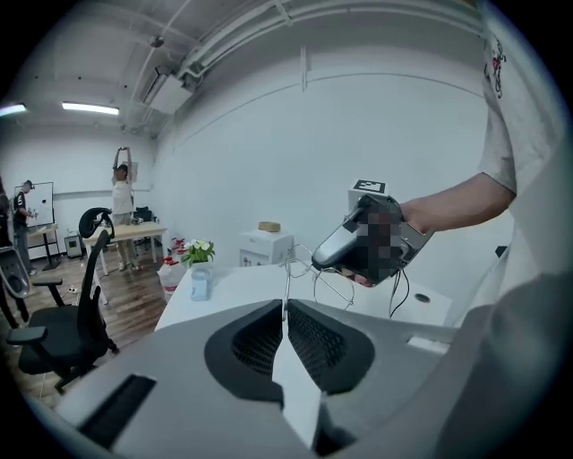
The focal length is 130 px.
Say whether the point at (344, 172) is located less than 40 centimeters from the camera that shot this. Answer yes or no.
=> No
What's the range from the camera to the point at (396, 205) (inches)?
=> 6.3 inches
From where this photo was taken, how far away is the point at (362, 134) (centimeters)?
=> 73.0 centimeters
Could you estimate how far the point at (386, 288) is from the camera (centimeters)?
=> 42.7 centimeters
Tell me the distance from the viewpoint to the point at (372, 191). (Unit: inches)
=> 7.5 inches
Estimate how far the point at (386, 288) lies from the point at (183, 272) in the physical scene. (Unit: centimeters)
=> 168.0 centimeters
